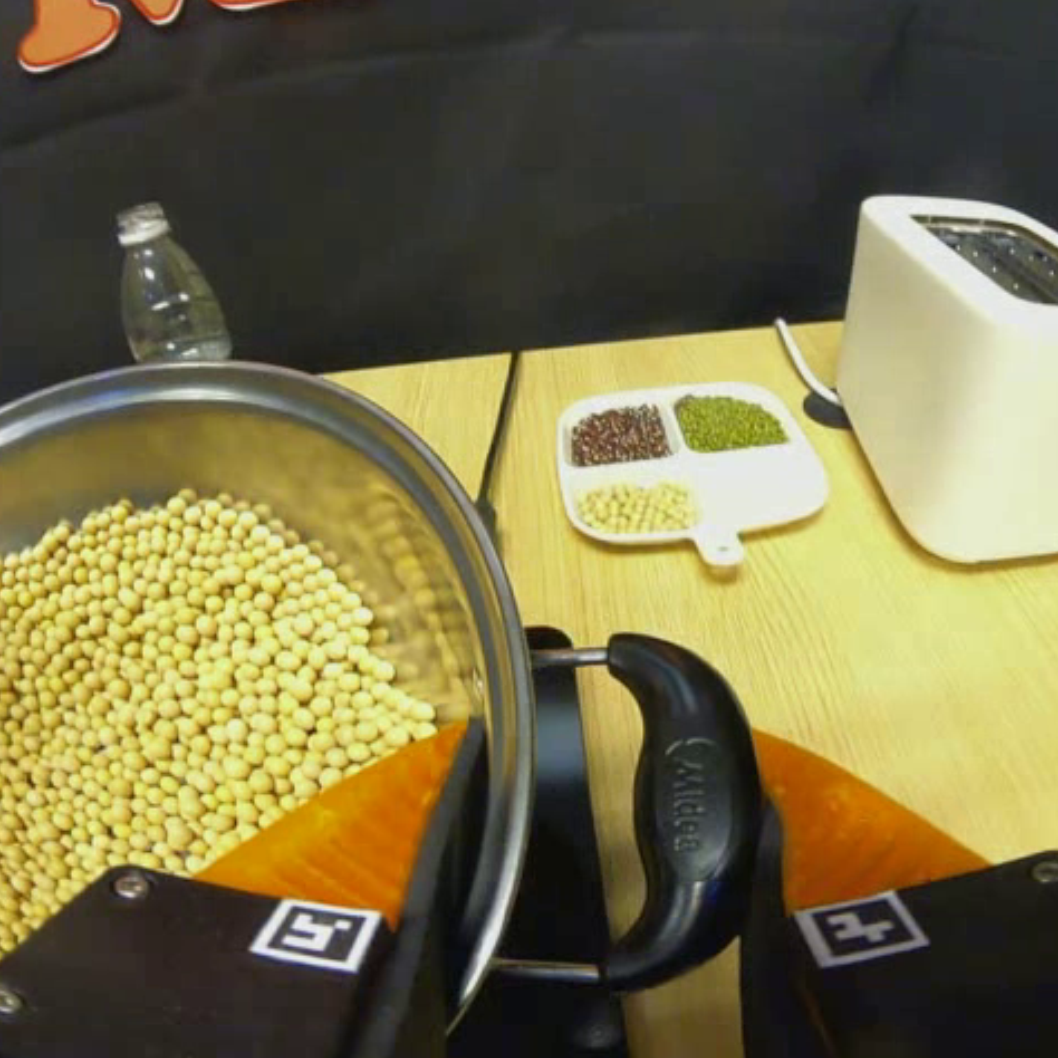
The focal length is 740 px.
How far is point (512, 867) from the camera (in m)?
0.10
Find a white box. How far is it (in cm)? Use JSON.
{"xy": [1005, 340], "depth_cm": 27.3}
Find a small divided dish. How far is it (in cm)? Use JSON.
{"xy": [757, 485], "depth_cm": 43.1}
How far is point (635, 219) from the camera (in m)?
0.61
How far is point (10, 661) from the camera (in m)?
0.18
